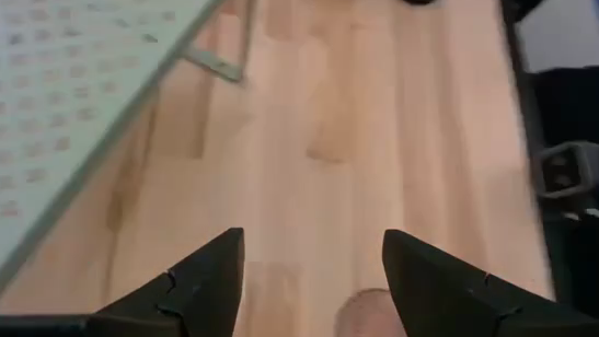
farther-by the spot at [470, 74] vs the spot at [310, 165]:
11.7cm.
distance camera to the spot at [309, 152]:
38.3cm.
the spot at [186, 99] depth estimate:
37.2cm.
